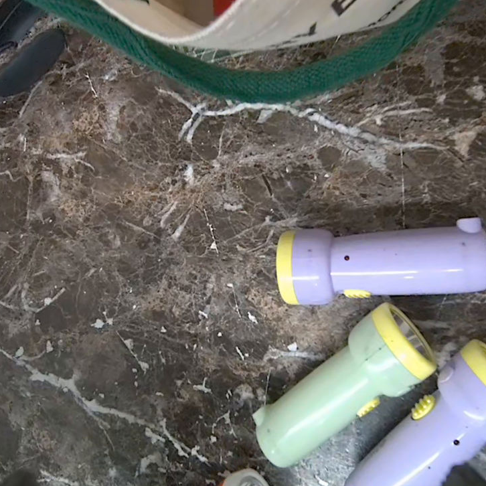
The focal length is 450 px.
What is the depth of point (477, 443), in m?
0.241
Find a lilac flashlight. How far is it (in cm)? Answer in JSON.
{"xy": [436, 436], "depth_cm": 24.9}
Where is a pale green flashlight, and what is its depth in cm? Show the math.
Position in the image: (336, 396)
Opposite edges: (258, 442), (418, 331)
Apparent span = sqrt((418 - 258)^2 + (442 - 331)^2) = 195 px
Real span: about 12.1 cm
Distance from the camera = focal length * real span / apparent span = 450 * 12.1 / 195 = 27.9 cm
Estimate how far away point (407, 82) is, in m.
0.297
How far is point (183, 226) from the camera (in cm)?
36.3
